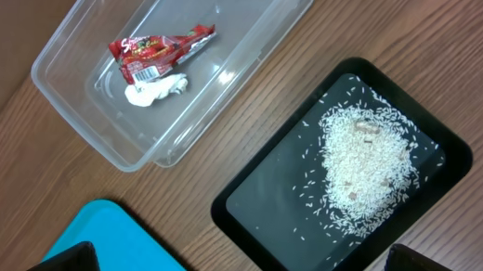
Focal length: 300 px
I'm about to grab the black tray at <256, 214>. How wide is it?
Looks like 0.203 m.
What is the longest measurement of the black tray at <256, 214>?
Best guess, 0.294 m.
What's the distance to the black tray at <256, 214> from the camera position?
I'd say 0.418 m.
